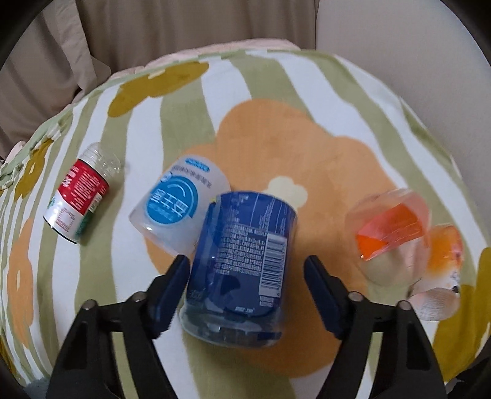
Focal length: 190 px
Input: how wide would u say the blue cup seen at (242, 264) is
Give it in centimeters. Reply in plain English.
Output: The span of the blue cup seen at (242, 264) from edge to edge is 5.5 cm.
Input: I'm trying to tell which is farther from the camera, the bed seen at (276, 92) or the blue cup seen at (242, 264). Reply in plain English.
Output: Of the bed seen at (276, 92) and the blue cup seen at (242, 264), the more remote from the camera is the bed.
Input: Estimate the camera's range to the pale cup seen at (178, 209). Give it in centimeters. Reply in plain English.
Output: The z-distance from the camera to the pale cup seen at (178, 209) is 12.8 cm.
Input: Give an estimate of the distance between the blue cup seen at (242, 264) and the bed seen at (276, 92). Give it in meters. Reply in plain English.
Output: The real-world distance between the blue cup seen at (242, 264) and the bed seen at (276, 92) is approximately 0.241 m.
